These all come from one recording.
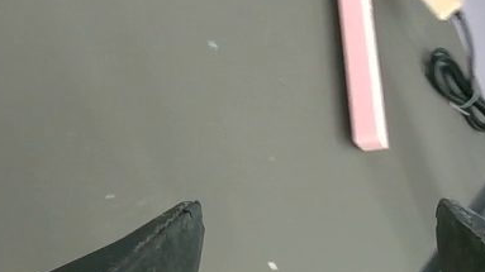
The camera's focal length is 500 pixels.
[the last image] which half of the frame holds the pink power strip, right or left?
right

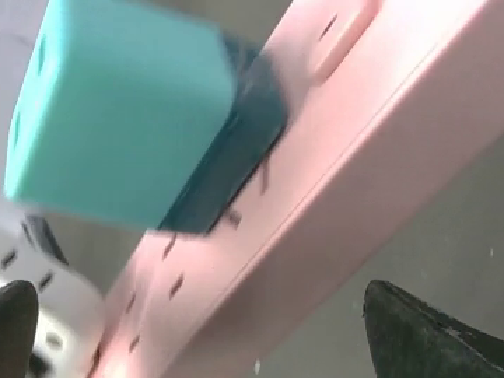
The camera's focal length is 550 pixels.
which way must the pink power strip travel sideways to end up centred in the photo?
left

